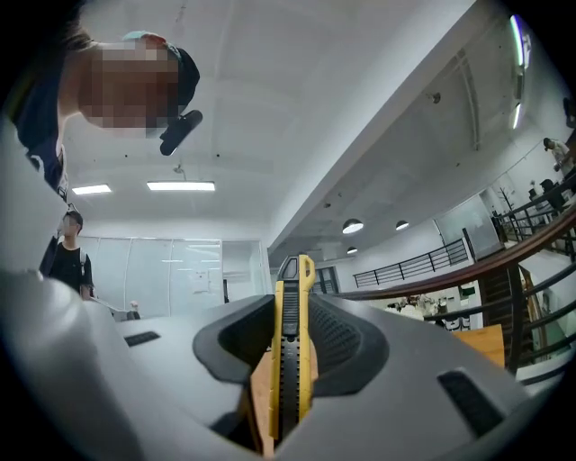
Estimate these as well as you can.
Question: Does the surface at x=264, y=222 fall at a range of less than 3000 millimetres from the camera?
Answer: no

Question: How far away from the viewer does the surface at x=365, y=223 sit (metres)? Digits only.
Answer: 6.931

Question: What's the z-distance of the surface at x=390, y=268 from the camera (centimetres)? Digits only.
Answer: 681.2

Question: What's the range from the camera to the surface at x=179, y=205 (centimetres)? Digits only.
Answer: 293.2

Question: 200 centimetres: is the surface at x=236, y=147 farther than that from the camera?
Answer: yes

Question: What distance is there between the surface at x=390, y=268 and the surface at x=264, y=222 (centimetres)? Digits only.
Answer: 772.0

